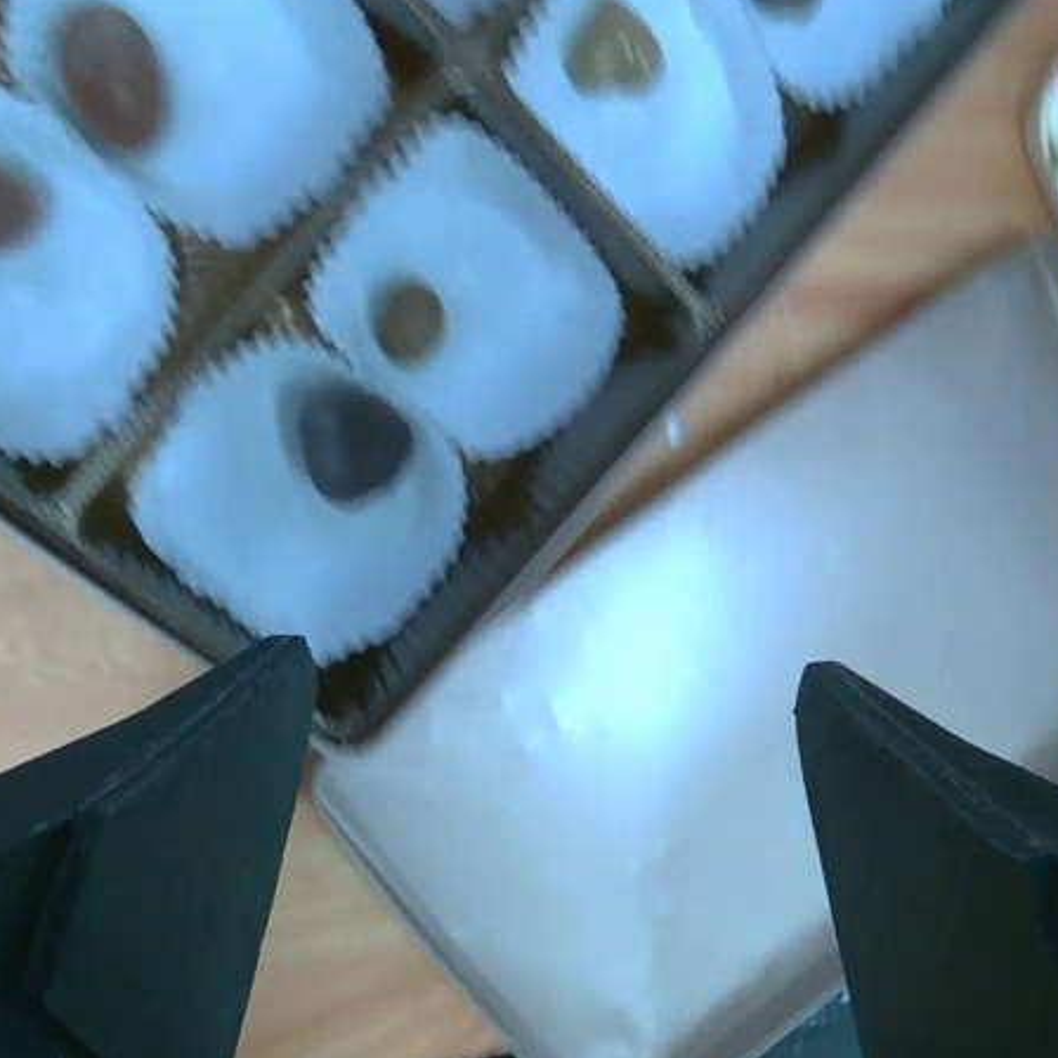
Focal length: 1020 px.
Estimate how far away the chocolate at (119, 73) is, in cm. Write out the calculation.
True size: about 2.5 cm
Edges: (62, 88), (158, 63)
Apparent size = sqrt((158 - 62)^2 + (88 - 63)^2) = 99 px
Distance from the camera = focal length * true size / apparent size = 1020 * 2.5 / 99 = 25.8 cm
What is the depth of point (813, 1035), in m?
0.413
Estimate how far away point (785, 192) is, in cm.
30.6
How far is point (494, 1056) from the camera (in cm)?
37.1
